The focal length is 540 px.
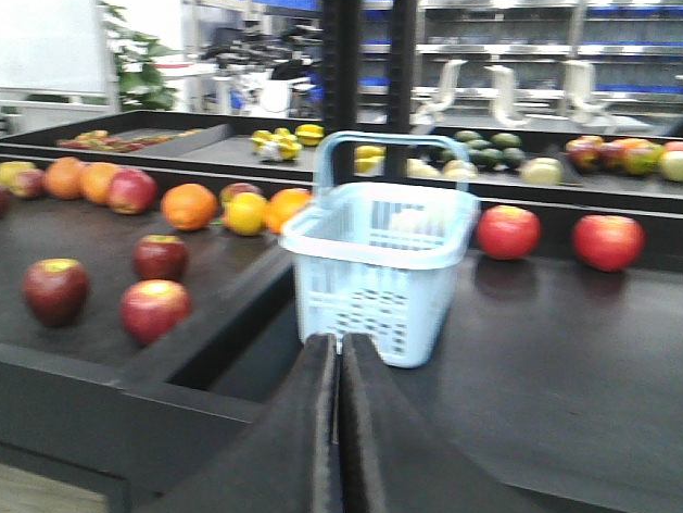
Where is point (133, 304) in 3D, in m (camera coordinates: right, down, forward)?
(-0.237, 0.055, 0.613)

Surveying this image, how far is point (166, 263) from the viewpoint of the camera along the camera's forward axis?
30.13 inches

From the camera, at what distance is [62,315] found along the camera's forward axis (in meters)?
0.681

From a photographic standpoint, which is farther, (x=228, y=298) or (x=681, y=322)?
(x=681, y=322)

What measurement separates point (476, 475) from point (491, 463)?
1.153ft

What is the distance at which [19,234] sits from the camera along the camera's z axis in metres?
1.017

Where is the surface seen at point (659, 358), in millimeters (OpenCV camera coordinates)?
(370, 118, 637)

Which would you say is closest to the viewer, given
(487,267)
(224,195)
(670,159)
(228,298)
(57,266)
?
(228,298)

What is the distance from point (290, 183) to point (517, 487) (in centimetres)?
84.8

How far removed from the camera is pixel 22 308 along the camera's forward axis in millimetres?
739

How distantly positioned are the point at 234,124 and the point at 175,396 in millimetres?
1684

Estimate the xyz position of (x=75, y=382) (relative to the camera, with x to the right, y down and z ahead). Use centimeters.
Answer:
(-22.8, 10.7, 46.7)

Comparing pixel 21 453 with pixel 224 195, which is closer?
pixel 21 453

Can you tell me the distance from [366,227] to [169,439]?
1.458 ft

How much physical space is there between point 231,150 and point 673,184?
1266 mm

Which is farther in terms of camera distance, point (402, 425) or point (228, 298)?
point (228, 298)

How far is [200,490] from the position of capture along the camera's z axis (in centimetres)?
6.3

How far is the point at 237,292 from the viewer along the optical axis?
64.0 centimetres

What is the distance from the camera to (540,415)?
535 mm

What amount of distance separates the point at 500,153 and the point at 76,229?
107.0 centimetres

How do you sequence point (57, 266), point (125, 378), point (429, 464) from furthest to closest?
point (57, 266) → point (125, 378) → point (429, 464)

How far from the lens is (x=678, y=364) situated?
625 millimetres

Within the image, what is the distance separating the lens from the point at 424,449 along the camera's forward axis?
0.074m
